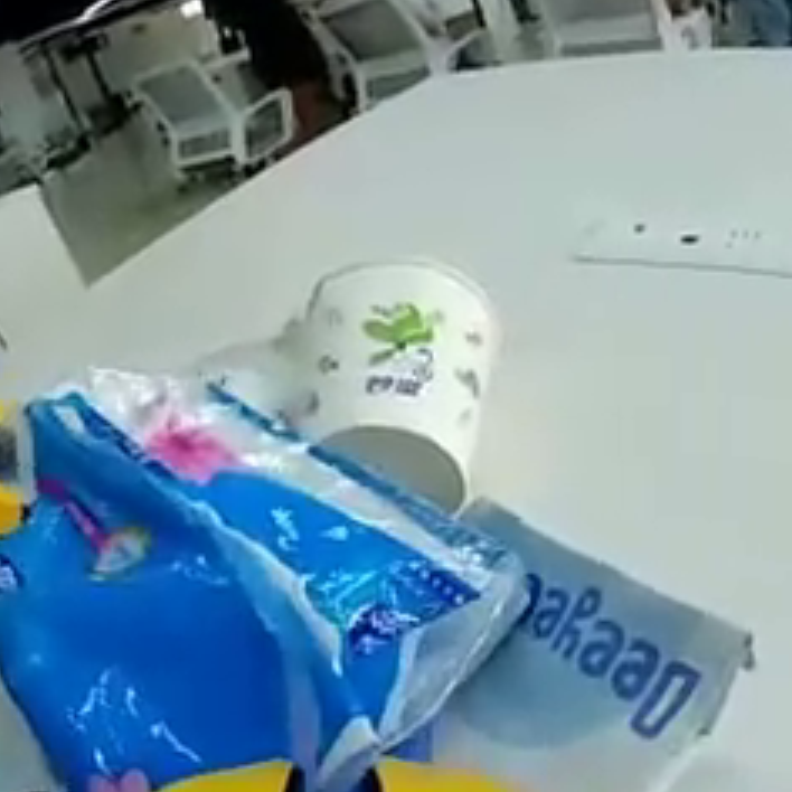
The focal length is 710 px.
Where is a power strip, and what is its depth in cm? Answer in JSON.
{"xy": [619, 246], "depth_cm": 34.2}
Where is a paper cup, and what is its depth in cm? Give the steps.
Location: (394, 333)
Edge pixels: (305, 359), (486, 394)
Apparent span = sqrt((486 - 305)^2 + (394 - 359)^2) = 184 px
Real span ≈ 6.0 cm
Distance = focal length * real span / apparent span = 710 * 6.0 / 184 = 23.2 cm
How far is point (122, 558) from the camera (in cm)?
16.7
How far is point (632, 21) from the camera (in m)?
1.844
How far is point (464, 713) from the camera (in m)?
0.142
